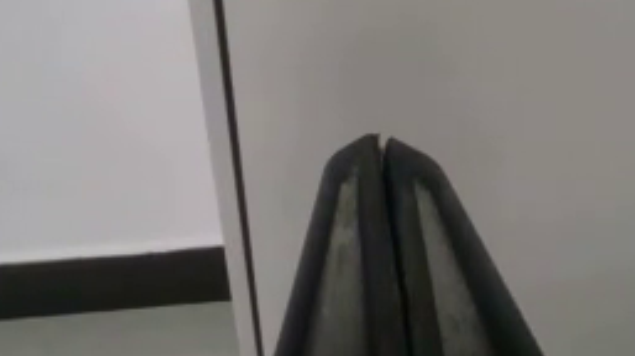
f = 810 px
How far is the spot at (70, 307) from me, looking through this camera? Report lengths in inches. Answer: The spot at (70, 307) lies at roughly 28.1 inches from the camera.
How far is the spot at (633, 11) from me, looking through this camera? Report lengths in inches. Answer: The spot at (633, 11) lies at roughly 11.1 inches from the camera.
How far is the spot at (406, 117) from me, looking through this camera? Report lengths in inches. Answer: The spot at (406, 117) lies at roughly 11.8 inches from the camera.
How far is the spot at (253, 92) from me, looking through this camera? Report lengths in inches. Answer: The spot at (253, 92) lies at roughly 11.2 inches from the camera.
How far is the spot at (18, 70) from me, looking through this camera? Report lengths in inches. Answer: The spot at (18, 70) lies at roughly 22.5 inches from the camera.
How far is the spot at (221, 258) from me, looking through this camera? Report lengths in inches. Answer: The spot at (221, 258) lies at roughly 27.4 inches from the camera.
